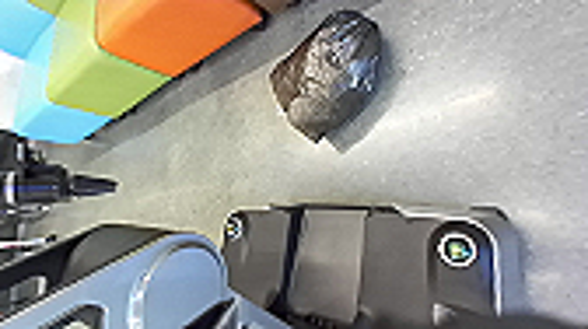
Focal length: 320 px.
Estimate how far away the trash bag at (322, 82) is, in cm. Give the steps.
True size ≈ 33.3 cm
Endpoints: (288, 115), (378, 31)
Size in pixels = √((378 - 288)² + (115 - 31)²) = 123 px
Depth = focal length · true size / size in pixels = 320 · 33.3 / 123 = 86.6 cm
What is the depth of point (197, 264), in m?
0.314
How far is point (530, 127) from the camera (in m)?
0.726
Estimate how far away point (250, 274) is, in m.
0.779
